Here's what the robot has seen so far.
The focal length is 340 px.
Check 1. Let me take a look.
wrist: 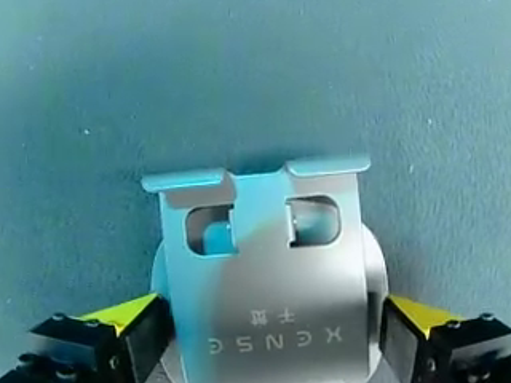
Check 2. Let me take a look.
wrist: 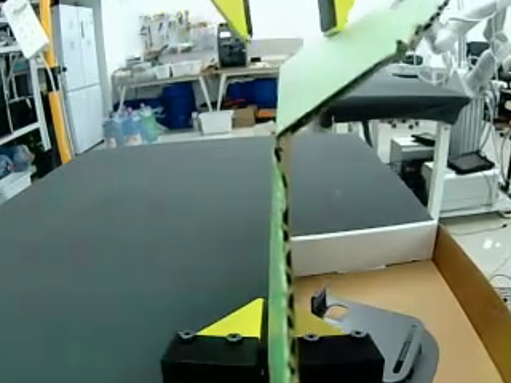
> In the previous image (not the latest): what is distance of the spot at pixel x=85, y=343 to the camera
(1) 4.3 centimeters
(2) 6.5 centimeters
2
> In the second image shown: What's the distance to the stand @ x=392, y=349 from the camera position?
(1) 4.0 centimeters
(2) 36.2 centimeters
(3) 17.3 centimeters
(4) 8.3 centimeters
3
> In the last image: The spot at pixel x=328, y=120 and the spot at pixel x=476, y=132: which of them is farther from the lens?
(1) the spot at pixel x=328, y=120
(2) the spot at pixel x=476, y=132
2
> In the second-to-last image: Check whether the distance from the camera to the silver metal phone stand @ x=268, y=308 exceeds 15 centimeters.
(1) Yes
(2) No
2
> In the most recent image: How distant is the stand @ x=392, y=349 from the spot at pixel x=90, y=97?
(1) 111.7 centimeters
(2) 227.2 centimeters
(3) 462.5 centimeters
3
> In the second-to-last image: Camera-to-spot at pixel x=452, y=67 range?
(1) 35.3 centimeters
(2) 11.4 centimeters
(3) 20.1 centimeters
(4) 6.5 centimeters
2
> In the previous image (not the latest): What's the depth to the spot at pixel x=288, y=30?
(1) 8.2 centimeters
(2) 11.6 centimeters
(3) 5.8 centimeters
2
